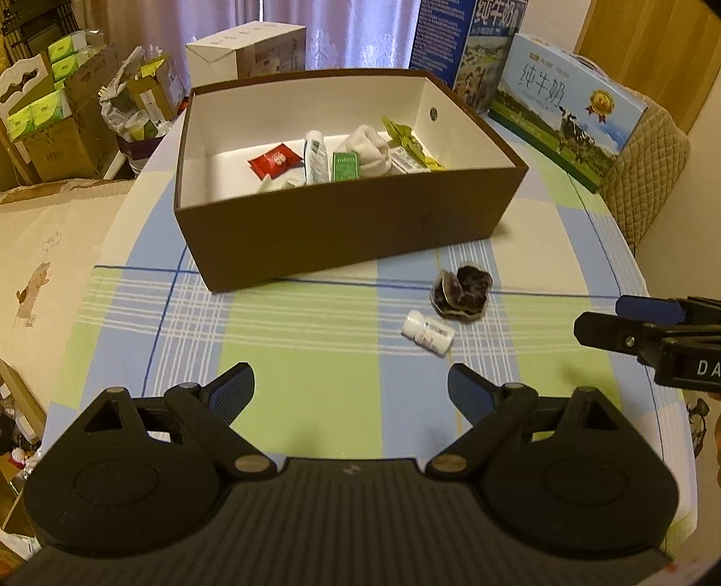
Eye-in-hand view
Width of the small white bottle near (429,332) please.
about 1.1 in
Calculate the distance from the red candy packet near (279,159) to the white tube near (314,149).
about 1.9 in
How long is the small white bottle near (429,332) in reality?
about 1.9 in
